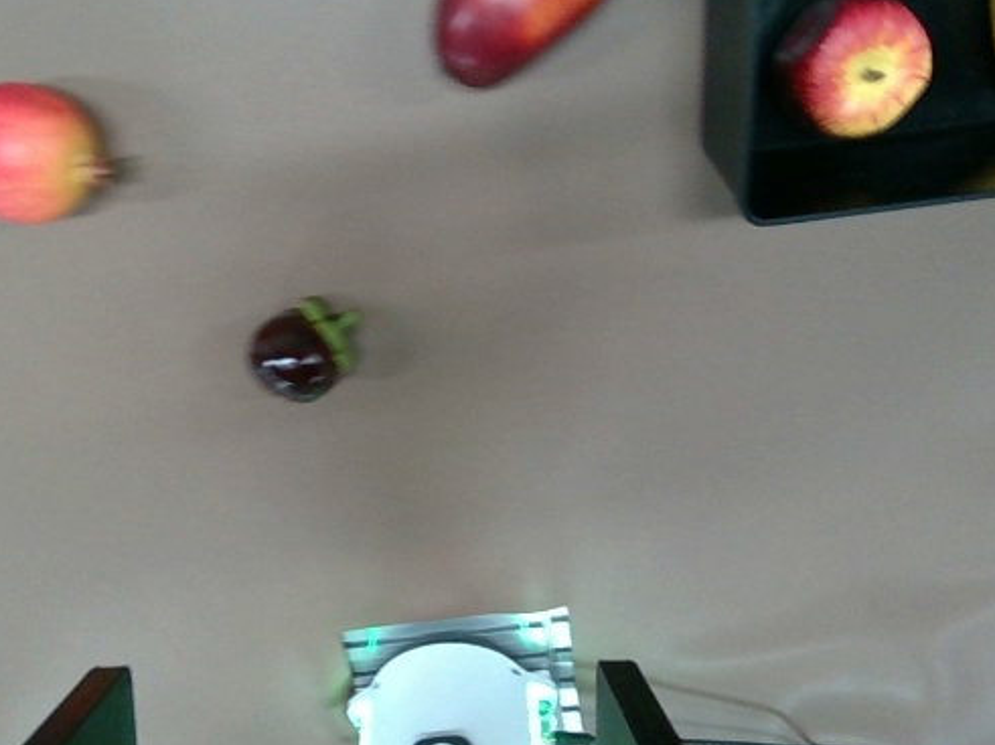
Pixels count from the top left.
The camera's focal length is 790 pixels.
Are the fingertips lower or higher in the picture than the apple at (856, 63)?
lower
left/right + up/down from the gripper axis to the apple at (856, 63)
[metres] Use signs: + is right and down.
(0.228, -0.203)
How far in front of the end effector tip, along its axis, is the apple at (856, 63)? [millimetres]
245
